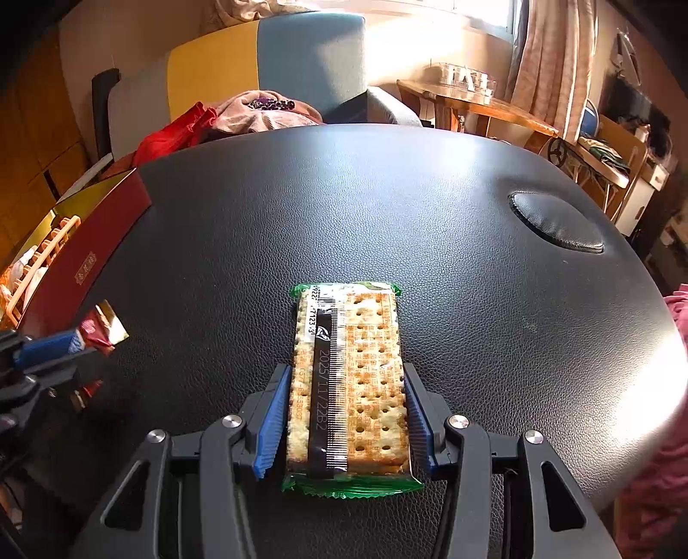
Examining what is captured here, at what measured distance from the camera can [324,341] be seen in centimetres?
11.8

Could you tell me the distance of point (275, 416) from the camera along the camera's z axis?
3.46 inches

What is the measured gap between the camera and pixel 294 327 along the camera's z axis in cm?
14.8

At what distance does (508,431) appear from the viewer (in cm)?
10.5

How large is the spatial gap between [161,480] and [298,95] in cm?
101.1

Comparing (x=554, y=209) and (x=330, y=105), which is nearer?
(x=554, y=209)

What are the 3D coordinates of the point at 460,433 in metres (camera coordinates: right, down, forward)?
(0.037, 0.042, 0.070)

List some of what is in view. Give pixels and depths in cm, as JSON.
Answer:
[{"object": "green-wrapped cracker pack", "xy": [348, 374], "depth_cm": 10.7}]

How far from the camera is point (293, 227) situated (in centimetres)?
20.3

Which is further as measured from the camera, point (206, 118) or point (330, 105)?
point (330, 105)

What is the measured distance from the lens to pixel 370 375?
107mm

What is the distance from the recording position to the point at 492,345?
0.137 m

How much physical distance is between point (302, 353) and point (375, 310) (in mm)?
40

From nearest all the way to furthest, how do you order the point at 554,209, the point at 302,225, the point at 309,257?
the point at 309,257 < the point at 302,225 < the point at 554,209

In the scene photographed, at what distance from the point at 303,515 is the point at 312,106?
1013 mm

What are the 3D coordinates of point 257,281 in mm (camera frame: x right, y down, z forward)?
(-57, -13, 169)

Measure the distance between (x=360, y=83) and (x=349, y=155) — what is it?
70.0cm

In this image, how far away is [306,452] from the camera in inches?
3.40
